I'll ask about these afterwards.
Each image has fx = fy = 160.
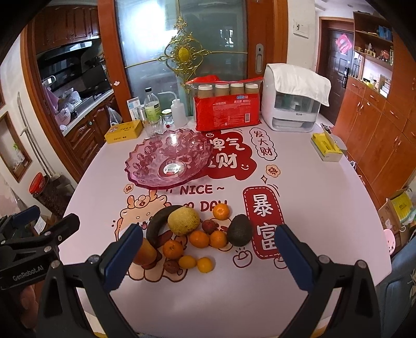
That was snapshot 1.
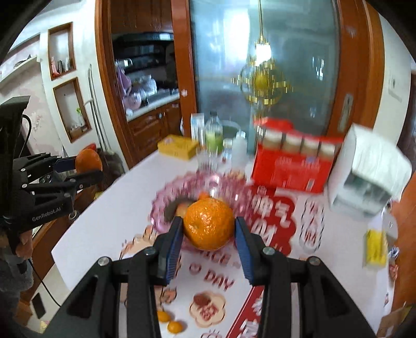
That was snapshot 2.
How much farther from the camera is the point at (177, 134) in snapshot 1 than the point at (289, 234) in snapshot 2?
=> 0.148 m
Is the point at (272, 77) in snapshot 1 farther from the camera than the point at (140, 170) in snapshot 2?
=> No
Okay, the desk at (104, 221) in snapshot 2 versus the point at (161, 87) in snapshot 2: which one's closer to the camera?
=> The desk at (104, 221) in snapshot 2
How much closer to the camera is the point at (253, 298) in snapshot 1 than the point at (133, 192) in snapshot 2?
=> 0.306 m
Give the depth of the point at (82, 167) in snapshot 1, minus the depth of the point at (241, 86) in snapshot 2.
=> 0.579 m
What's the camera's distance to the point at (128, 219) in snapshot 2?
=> 0.469 m
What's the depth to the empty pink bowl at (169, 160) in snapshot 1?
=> 0.541 m
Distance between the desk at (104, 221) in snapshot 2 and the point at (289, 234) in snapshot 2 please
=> 0.607 m
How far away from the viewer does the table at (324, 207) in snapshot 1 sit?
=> 0.377 m
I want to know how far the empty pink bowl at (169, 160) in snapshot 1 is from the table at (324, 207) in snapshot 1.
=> 0.535 m
